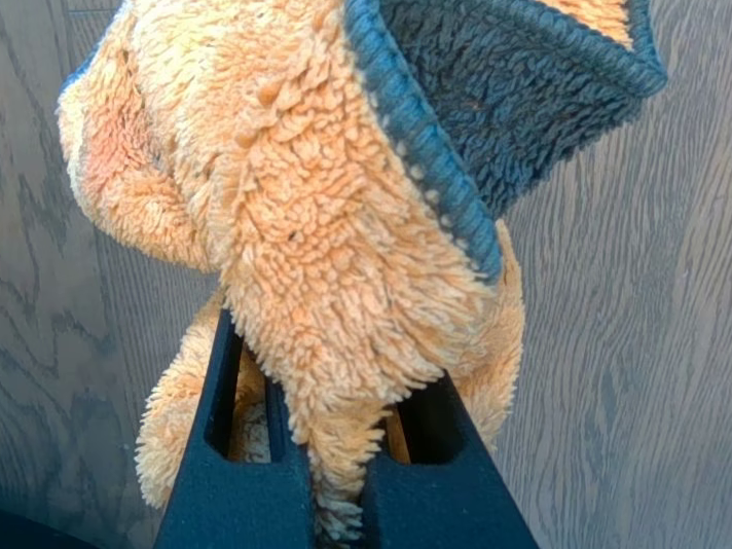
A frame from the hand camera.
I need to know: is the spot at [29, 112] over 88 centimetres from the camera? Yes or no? no
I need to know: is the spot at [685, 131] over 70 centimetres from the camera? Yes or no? no
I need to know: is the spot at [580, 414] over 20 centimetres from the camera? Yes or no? yes
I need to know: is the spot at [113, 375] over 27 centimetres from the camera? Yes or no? yes
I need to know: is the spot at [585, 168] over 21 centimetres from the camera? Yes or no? yes
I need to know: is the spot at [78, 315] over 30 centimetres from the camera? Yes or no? yes
